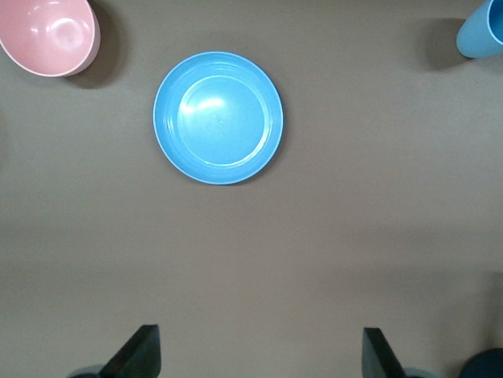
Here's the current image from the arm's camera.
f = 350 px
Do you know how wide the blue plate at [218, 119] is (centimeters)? 20.0 cm.
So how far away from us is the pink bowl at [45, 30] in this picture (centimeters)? 51.6 cm.
